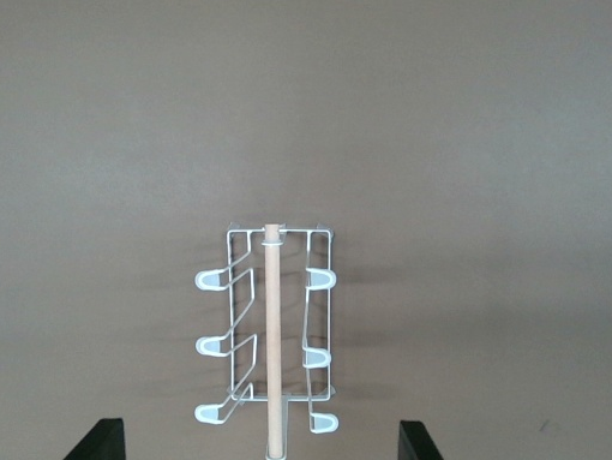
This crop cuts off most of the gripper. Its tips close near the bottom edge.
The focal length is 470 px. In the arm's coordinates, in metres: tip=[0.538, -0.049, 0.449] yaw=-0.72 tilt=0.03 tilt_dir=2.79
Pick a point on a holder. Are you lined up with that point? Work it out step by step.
Holder: at (270, 351)
Spot straight below the gripper: (291, 286)
Gap right in the picture ≈ -0.016 m
Gap up in the picture ≈ -0.039 m
Picture right, in the arm's axes = (cos(yaw), sin(yaw)) = (cos(-0.72), sin(-0.72)) = (0.752, -0.659)
Picture up, in the arm's axes = (-sin(yaw), cos(yaw)) = (0.659, 0.752)
Move = gap right * picture right + gap up * picture up = -0.016 * (0.752, -0.659) + (-0.039) * (0.659, 0.752) = (-0.038, -0.019) m
New position = tip + move = (0.538, -0.049) + (-0.038, -0.019) = (0.500, -0.068) m
Distance to move = sqrt((-0.038)^2 + (-0.019)^2) = 0.042 m
Lined up (within 0.02 m)? 0.042 >= 0.02, so no
